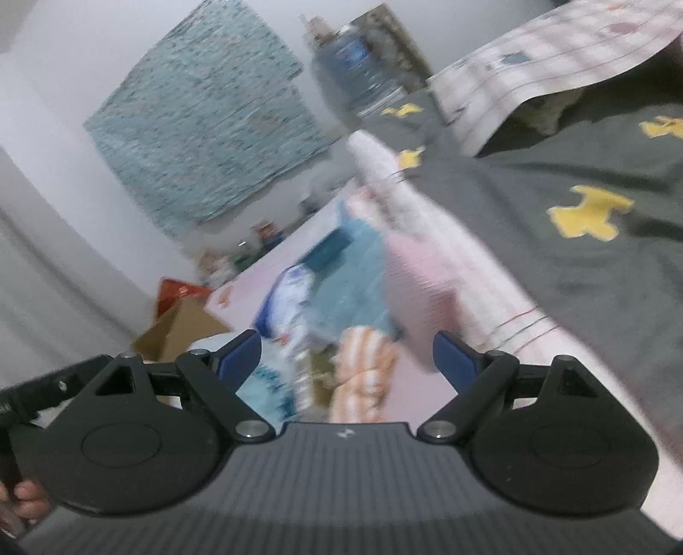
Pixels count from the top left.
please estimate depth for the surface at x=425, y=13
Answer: Depth: 129.7 centimeters.
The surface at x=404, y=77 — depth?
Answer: The surface at x=404, y=77 sits about 142.5 centimeters away.
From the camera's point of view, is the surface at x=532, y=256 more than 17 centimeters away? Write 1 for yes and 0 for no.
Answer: 1
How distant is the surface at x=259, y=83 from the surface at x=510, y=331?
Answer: About 173.6 centimeters apart.
